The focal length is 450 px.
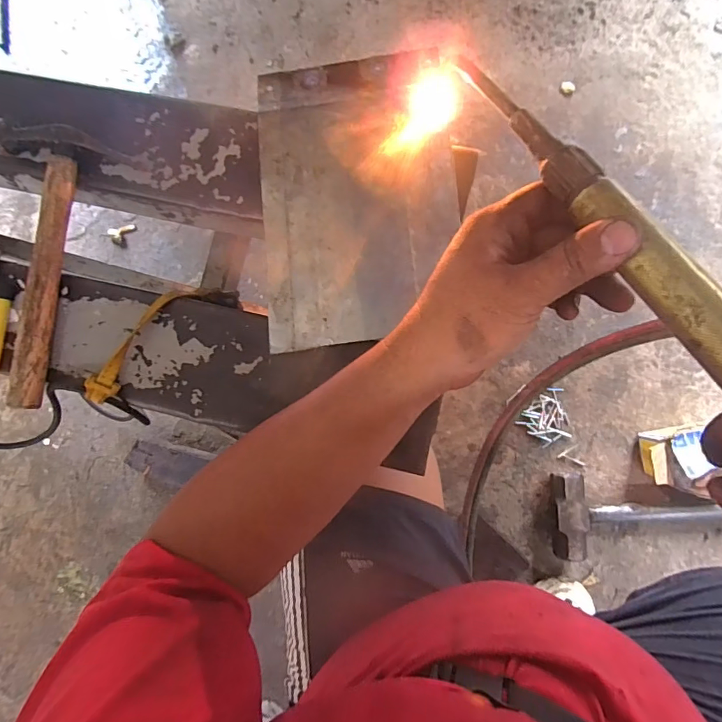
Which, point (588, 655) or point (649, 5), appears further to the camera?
point (649, 5)

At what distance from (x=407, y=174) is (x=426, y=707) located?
0.37m

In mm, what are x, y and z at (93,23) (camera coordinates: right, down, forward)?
(-596, -751, 993)

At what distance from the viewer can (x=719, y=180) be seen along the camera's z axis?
0.82 meters

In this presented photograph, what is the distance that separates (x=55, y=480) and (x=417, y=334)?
904mm

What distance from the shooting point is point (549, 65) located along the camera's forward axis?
2.848 feet

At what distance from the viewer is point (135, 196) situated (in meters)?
0.40

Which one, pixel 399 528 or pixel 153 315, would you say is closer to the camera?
pixel 153 315

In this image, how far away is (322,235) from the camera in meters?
0.37

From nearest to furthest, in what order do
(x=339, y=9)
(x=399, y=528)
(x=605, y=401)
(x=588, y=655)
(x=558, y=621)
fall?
1. (x=588, y=655)
2. (x=558, y=621)
3. (x=399, y=528)
4. (x=605, y=401)
5. (x=339, y=9)

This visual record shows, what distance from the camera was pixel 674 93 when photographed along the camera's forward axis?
2.742 feet

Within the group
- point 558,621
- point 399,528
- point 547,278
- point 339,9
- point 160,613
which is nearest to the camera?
point 547,278

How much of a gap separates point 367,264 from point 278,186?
10.4cm

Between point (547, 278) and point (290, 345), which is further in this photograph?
point (290, 345)

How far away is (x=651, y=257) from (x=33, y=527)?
3.533 ft

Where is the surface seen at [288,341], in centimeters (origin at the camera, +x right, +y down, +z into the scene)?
(-5.8, -1.6, 35.4)

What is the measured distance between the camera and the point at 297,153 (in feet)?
1.24

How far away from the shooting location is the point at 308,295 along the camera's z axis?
0.36m

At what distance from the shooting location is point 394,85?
0.38 metres

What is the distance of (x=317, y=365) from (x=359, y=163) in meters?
0.17

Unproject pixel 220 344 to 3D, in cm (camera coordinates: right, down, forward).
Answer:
(-11.6, -1.4, 36.9)

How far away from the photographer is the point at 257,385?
0.36 meters

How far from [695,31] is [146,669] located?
123.3cm
